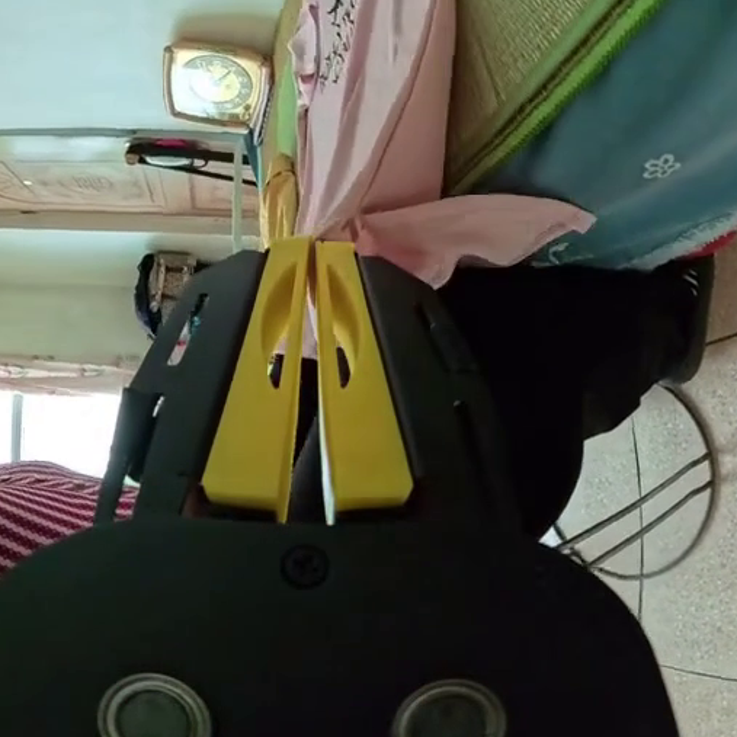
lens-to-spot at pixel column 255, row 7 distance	101.2 cm
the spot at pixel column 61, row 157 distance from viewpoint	162.8 cm
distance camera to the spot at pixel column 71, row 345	343.7 cm
